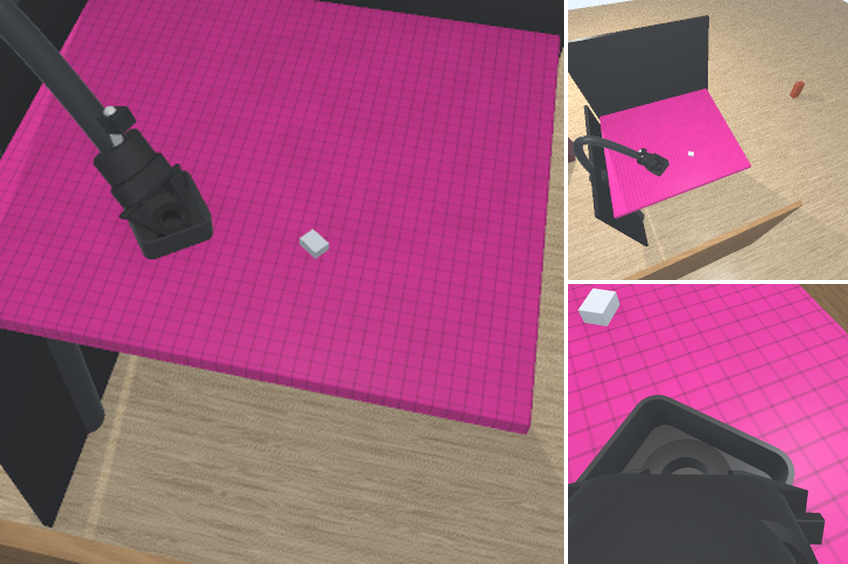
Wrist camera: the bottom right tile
With 200mm more along my pointing direction, would I still be short of the block?
No
Estimate how far the block sits to the left or right of the gripper tips. (in millimeters)
That's 88mm to the left.
which way in the cam pic up or down so the jaws face the block
The gripper should go up.
